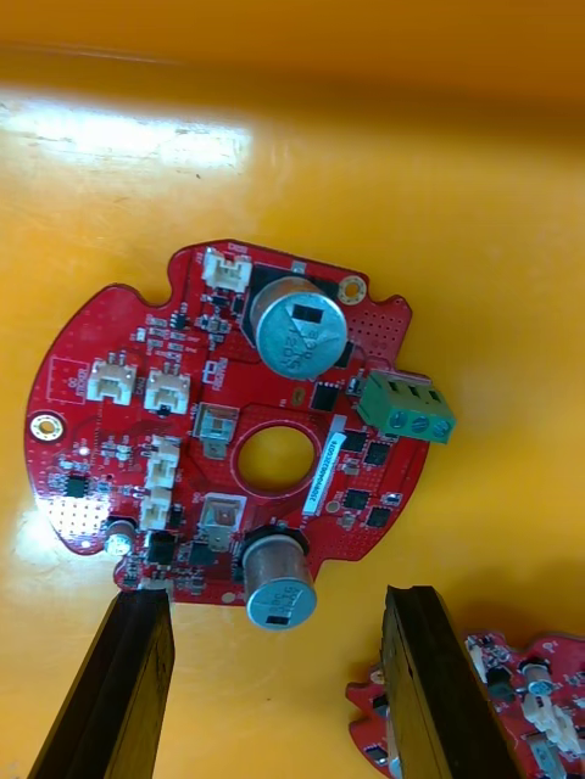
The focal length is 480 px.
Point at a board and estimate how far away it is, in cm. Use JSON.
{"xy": [196, 366], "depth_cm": 10.0}
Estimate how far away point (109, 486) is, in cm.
10.9
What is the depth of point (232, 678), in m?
0.15
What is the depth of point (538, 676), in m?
0.12
